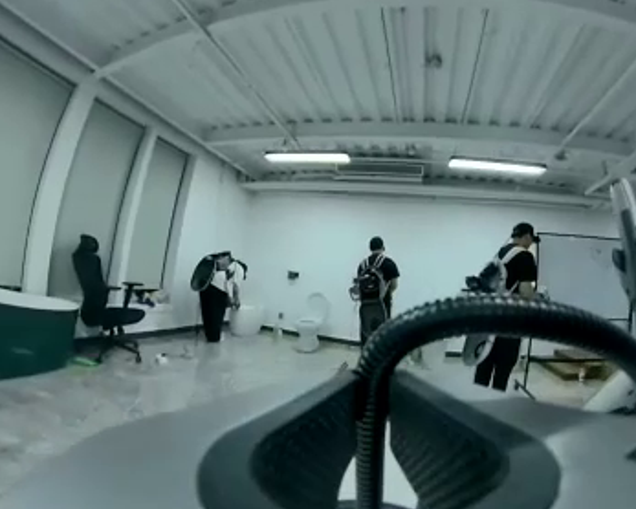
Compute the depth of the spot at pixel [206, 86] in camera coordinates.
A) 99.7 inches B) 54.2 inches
A
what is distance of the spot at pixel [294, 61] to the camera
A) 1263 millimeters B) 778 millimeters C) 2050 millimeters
C
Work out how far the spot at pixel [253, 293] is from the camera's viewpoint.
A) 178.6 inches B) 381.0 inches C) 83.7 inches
A
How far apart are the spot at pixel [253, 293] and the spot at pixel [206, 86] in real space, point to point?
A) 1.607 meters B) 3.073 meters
B
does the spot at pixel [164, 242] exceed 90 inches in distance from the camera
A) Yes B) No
A
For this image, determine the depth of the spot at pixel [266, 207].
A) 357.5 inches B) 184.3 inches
B
